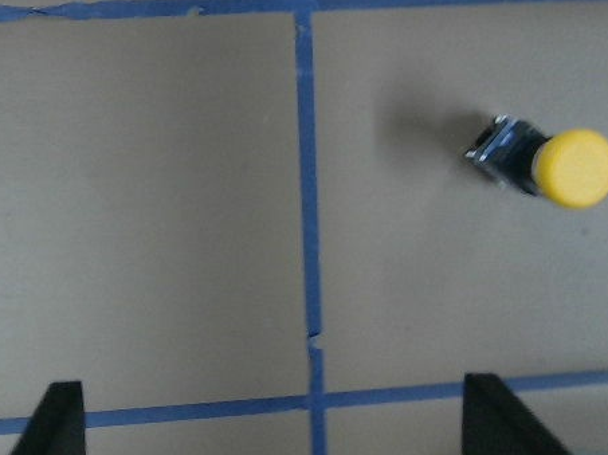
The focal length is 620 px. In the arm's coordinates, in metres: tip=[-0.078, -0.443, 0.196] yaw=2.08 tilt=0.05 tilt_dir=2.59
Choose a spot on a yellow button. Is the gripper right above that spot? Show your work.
Yellow button: pixel (576, 163)
Going straight down, the gripper lands at: (228, 242)
Offset right in the image: about 0.158 m
Offset up in the image: about 0.048 m
Image right, in the arm's axes = (cos(yaw), sin(yaw)) = (cos(2.08), sin(2.08)) = (-0.487, 0.873)
Image up, in the arm's axes = (-sin(yaw), cos(yaw)) = (-0.873, -0.487)
Move = offset right * image right + offset up * image up = 0.158 * (-0.487, 0.873) + 0.048 * (-0.873, -0.487) = (-0.119, 0.115) m
Target = tip + move = (-0.078, -0.443) + (-0.119, 0.115) = (-0.197, -0.328) m
Distance to move = sqrt((-0.119)^2 + 0.115^2) = 0.165 m
Lined up (within 0.02 m)? 0.165 >= 0.02, so no
